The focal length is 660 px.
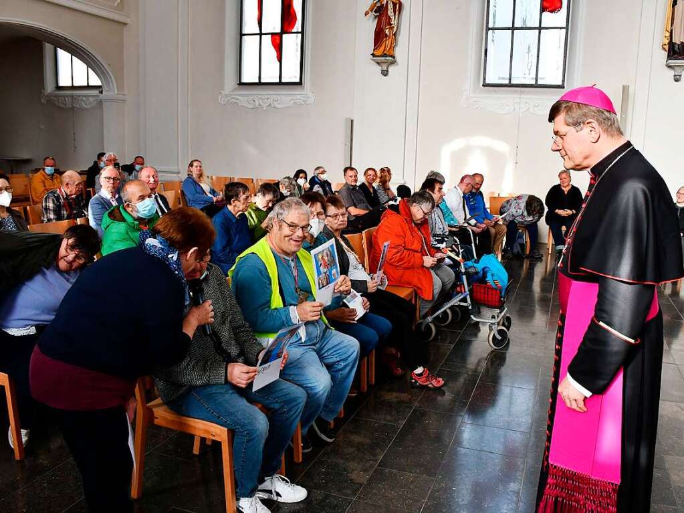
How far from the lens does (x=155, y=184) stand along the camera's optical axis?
7.18 m

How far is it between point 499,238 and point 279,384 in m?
7.00

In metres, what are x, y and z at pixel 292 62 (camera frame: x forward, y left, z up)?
(13.22, 0.99, 3.89)

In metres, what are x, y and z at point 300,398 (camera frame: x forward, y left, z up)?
(3.19, 0.20, -0.69)

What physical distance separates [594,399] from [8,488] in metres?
2.70

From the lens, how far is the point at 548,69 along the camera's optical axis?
1145 cm

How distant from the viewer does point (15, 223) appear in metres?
4.73

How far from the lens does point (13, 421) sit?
3367 mm

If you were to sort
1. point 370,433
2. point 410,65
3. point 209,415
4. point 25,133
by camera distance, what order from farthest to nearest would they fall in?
point 25,133
point 410,65
point 370,433
point 209,415

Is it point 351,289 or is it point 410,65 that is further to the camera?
point 410,65

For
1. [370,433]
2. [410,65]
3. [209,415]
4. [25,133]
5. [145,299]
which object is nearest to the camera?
[145,299]

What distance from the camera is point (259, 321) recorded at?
134 inches

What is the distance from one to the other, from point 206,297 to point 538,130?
9792mm

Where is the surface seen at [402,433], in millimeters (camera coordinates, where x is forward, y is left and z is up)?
(3939, -360, -1055)

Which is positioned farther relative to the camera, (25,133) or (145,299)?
(25,133)

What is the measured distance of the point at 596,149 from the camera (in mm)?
2125

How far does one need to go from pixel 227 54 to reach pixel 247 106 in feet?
3.74

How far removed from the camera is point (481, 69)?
11.8m

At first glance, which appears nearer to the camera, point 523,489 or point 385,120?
point 523,489

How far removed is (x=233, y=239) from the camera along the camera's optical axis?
5559 millimetres

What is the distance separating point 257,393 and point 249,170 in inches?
437

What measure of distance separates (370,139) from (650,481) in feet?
35.1

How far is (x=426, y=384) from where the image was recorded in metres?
4.67
